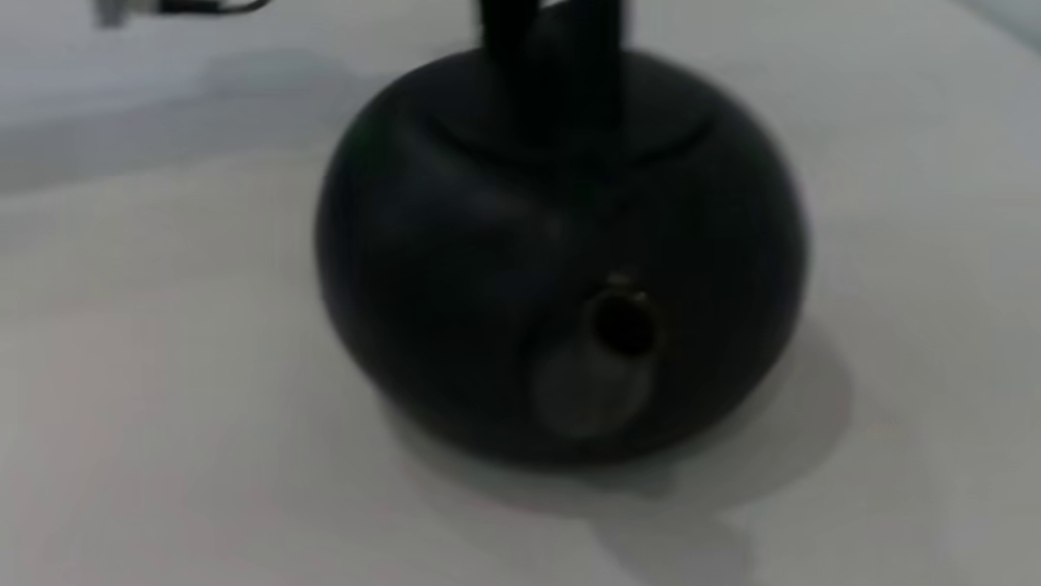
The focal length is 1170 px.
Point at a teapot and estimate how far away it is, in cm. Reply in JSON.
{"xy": [564, 248], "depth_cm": 26.5}
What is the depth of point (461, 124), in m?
0.286
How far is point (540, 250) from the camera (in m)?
0.266
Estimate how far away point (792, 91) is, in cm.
53.6
